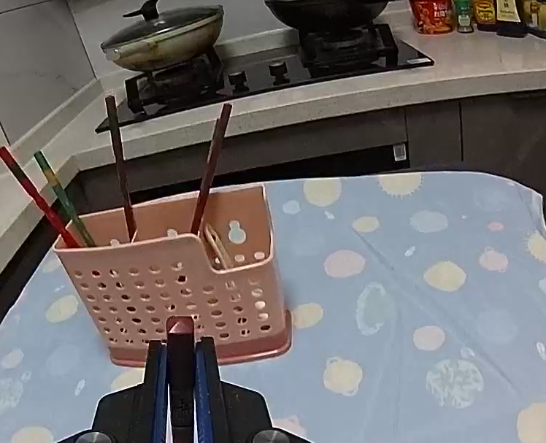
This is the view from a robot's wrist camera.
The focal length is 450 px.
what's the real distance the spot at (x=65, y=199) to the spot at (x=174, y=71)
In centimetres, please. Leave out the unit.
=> 77.8
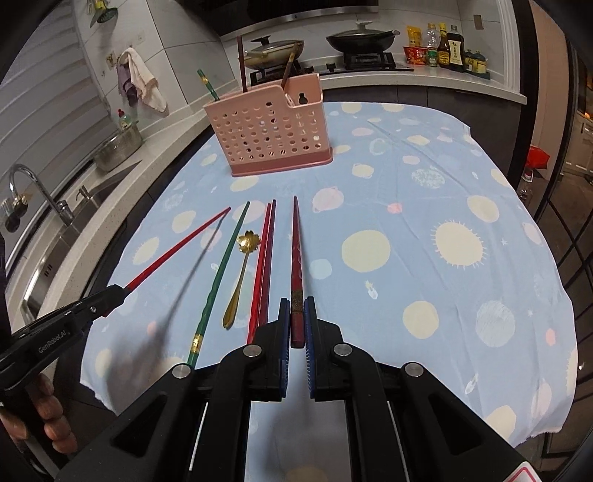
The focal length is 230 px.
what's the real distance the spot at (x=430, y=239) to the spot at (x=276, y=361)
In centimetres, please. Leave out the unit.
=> 21.6
